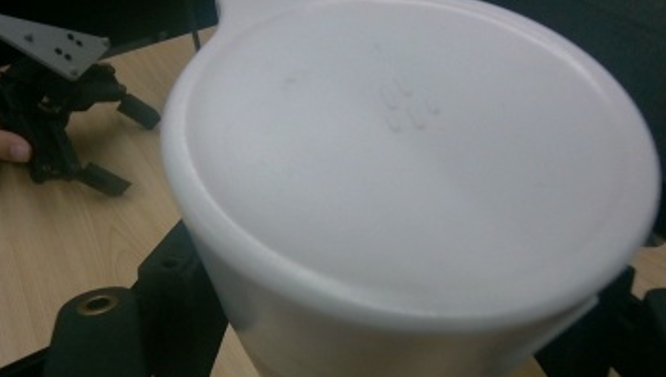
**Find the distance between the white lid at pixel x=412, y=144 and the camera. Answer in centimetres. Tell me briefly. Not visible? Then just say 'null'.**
The depth is 6.3 centimetres.

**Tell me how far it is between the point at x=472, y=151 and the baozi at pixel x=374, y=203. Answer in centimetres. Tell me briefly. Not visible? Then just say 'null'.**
null

